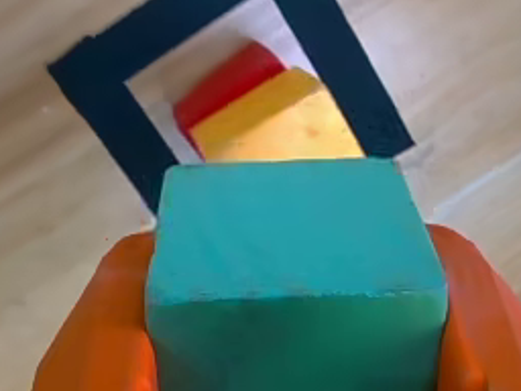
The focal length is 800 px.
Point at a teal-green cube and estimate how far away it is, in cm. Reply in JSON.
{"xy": [294, 277], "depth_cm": 11.2}
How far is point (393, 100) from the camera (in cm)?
31.1
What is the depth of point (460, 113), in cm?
31.6
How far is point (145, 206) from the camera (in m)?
0.31
